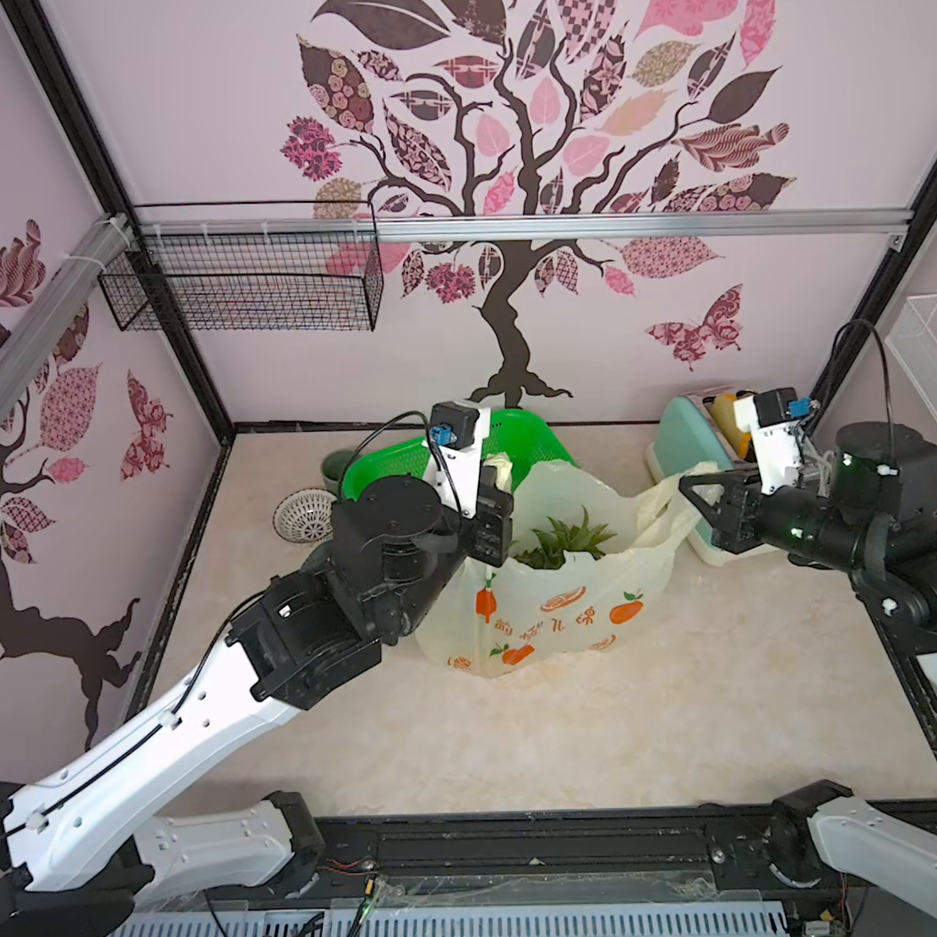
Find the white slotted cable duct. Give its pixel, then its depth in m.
(187, 935), 0.709 m
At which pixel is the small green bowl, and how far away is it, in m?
(336, 465), 1.072 m
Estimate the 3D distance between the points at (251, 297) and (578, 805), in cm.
87.2
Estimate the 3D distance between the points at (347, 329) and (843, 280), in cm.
83.4
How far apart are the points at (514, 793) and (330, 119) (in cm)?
94.4
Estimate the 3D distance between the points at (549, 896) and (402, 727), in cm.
28.2
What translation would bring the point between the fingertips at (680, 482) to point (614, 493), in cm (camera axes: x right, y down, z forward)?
-4.5, 1.4, 11.6
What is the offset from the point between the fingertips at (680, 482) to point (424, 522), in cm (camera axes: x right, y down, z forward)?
-24.4, 2.6, -24.3
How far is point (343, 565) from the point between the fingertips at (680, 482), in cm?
37.8
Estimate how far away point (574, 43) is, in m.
0.78
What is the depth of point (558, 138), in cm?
86.1
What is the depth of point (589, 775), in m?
0.83
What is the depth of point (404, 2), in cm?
74.0
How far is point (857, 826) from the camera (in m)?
0.60
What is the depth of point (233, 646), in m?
0.42
